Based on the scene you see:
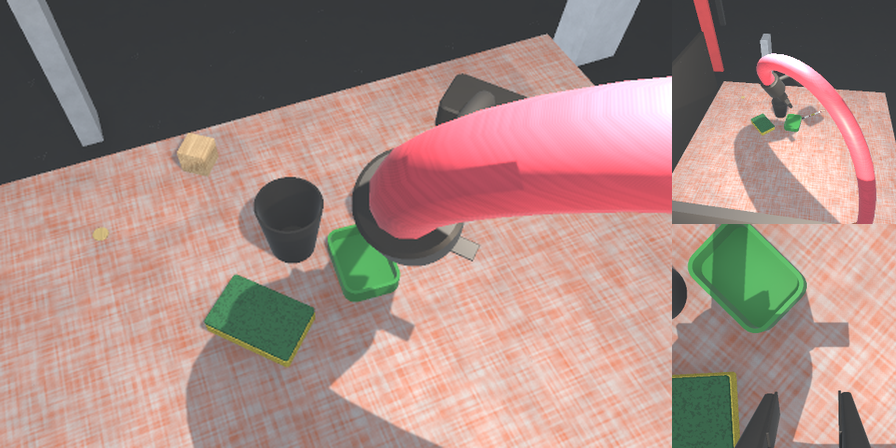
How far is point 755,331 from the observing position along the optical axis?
0.32 meters

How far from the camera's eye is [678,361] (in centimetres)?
36.0

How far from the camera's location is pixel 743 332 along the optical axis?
1.134 feet

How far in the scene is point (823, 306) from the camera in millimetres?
328

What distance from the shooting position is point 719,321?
1.147ft
